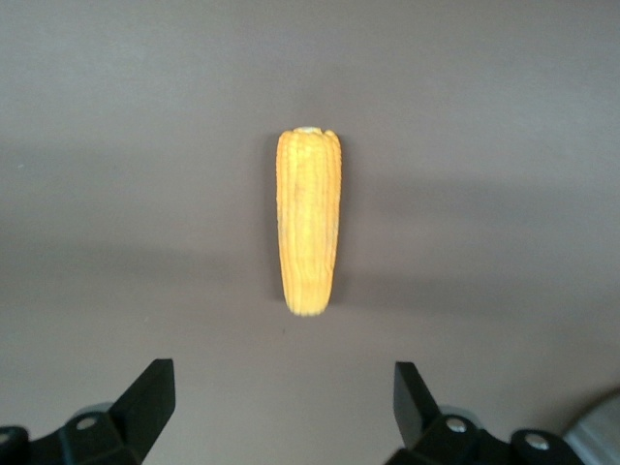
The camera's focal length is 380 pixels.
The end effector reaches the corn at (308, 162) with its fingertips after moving 1 cm right, 10 cm up and 12 cm forward.
